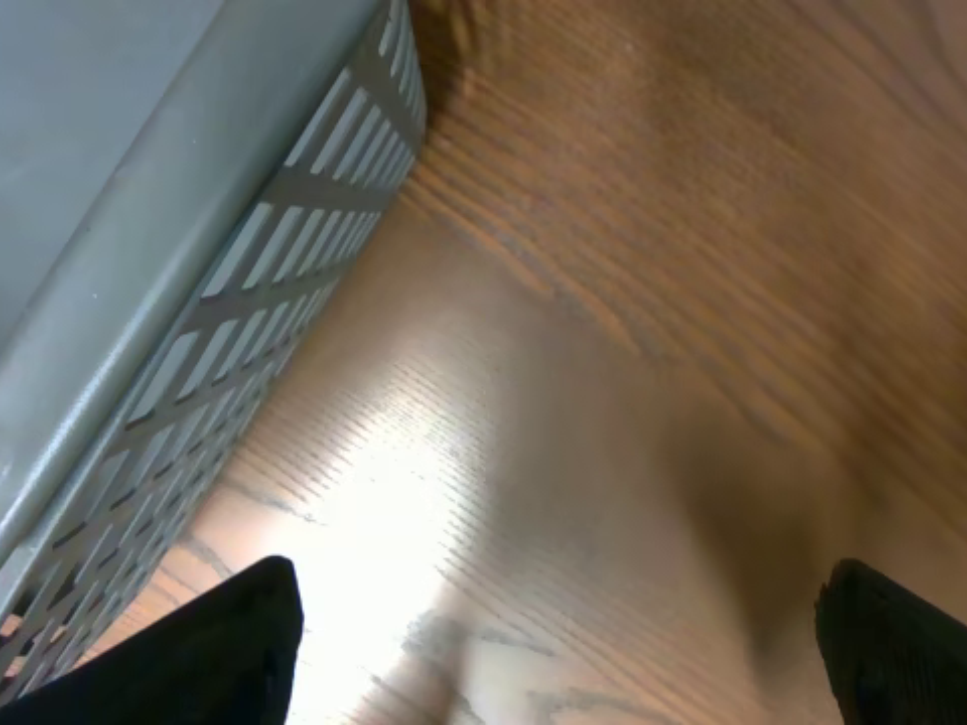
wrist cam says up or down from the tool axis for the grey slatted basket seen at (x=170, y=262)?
up
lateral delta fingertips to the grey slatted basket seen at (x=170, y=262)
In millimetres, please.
65 left
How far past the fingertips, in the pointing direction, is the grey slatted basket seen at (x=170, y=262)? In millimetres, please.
37
